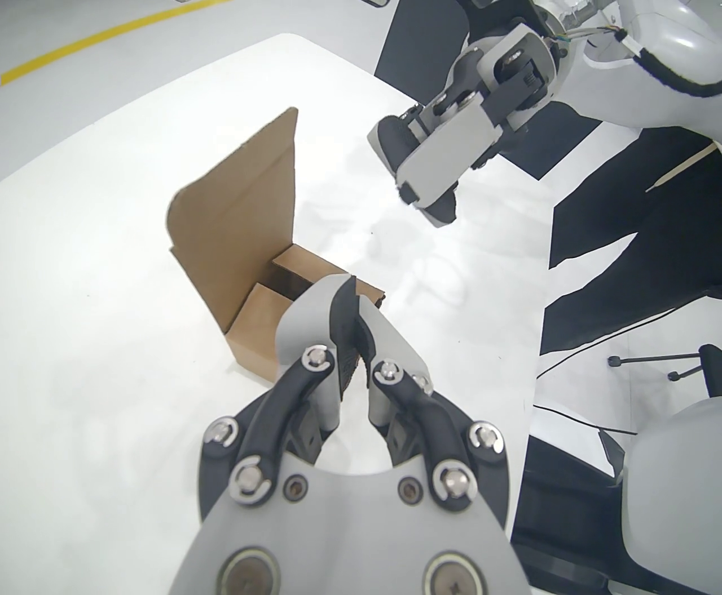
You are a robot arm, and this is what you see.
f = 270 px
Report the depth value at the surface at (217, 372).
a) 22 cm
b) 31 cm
a
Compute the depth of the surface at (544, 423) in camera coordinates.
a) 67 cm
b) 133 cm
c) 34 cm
a
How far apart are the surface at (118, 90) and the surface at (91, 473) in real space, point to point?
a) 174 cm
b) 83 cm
a
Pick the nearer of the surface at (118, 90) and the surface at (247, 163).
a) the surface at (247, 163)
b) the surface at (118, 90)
a
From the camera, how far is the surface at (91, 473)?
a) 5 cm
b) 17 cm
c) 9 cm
b
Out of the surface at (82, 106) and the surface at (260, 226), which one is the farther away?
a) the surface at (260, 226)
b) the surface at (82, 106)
b
